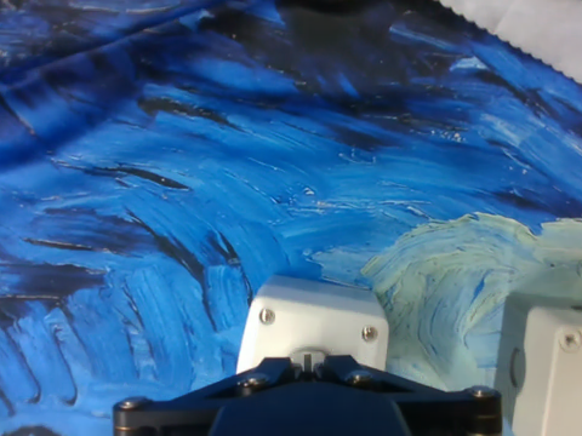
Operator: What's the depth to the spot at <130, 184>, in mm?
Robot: 350 mm
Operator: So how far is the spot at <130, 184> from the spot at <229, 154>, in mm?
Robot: 66 mm
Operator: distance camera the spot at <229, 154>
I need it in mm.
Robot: 344 mm
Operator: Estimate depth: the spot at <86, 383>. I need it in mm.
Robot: 362 mm
